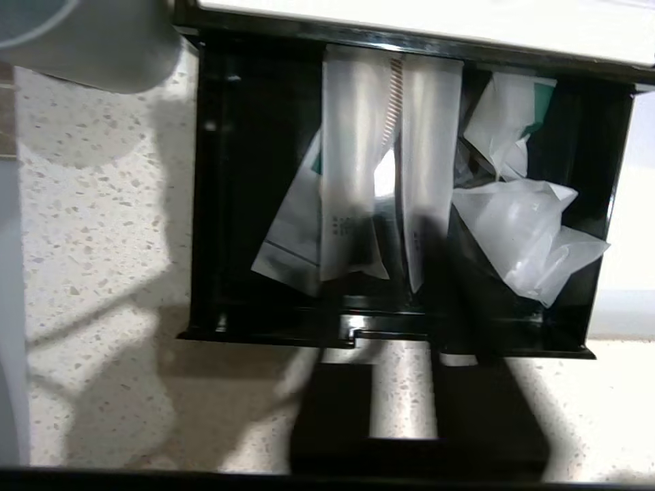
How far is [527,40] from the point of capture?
18.7cm

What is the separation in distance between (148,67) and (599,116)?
229 millimetres

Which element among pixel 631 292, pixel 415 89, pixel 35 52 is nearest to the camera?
pixel 35 52

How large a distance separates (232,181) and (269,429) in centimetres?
15.1

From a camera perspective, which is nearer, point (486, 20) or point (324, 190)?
point (486, 20)

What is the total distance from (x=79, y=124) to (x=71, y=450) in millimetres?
189

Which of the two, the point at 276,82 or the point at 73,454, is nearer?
the point at 276,82

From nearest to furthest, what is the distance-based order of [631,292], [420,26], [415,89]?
1. [420,26]
2. [415,89]
3. [631,292]

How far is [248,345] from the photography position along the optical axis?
0.265 m

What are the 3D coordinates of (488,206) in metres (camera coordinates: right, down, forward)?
(0.084, -0.020, 0.225)

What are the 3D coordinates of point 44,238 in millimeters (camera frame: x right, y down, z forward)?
(-156, -4, 253)

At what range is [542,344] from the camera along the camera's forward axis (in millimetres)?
240

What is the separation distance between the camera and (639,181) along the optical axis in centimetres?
39.3

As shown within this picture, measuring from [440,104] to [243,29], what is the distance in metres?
0.103

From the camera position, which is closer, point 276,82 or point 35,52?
point 35,52

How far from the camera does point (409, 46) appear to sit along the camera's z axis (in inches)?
7.29

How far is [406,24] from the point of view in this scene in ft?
0.601

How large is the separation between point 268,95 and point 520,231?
0.488 ft

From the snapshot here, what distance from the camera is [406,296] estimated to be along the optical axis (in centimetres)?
24.5

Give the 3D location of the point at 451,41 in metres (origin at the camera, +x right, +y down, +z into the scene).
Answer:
(0.053, -0.087, 0.185)

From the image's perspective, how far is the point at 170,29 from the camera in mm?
217

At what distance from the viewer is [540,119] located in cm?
21.1

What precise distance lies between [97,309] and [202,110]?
0.438 ft
